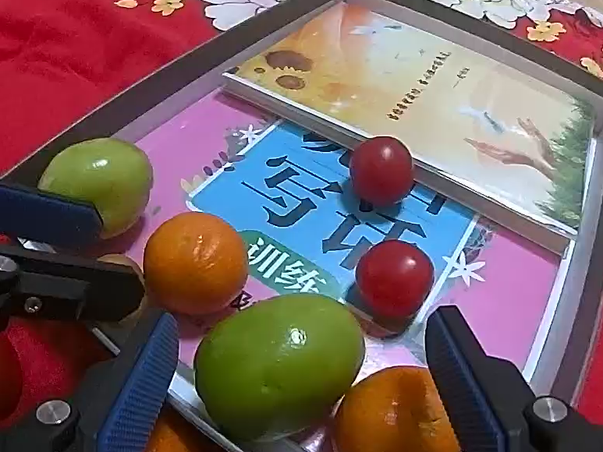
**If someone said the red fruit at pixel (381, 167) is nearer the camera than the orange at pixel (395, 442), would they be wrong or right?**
Wrong.

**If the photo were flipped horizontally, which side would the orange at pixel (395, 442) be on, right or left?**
Left.

